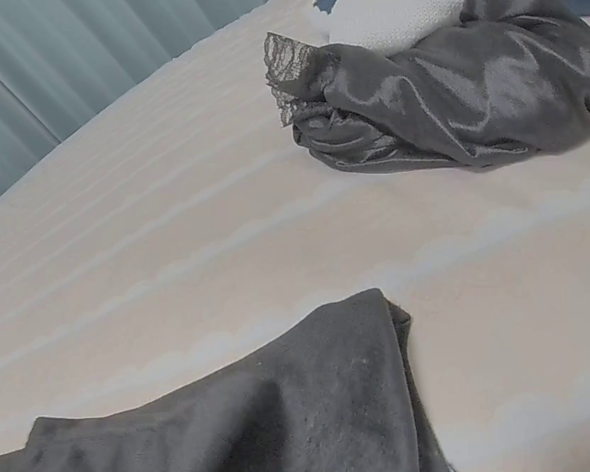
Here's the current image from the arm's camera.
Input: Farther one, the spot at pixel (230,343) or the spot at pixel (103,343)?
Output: That would be the spot at pixel (103,343).
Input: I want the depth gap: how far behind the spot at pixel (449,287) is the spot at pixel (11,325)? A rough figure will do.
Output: Around 14 cm, I think.
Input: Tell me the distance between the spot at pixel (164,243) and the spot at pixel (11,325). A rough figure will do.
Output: approx 21 cm
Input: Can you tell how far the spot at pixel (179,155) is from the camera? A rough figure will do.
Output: I'd estimate 40 cm.
